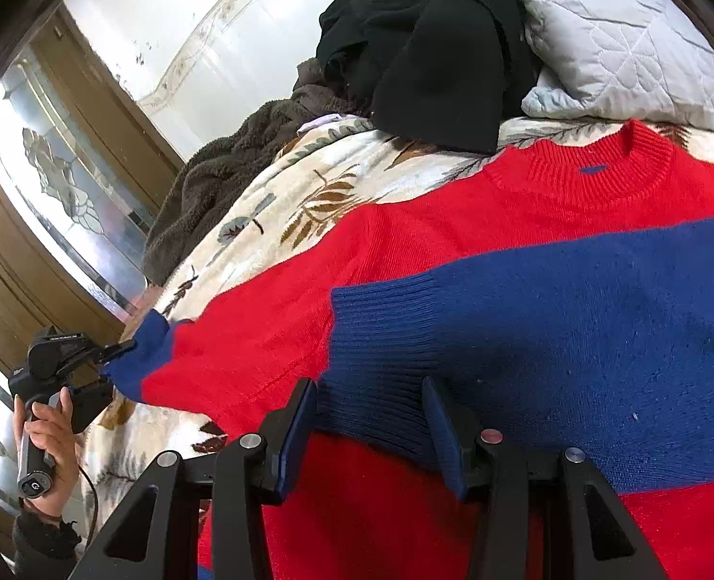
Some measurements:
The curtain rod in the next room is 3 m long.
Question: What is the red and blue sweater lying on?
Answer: It is lying on a cream blanket with a leaf pattern.

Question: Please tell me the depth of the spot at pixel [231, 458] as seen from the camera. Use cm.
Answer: Approx. 6.2 cm

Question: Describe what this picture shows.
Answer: A gripper's black jaws reach toward a knitted garment spread on a patterned blanket, while a hand at the left holds another gripper device.

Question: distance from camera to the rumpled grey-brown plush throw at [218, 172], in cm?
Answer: Approx. 50.5 cm

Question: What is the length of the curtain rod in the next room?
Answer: 3 m

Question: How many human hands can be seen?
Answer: One hand

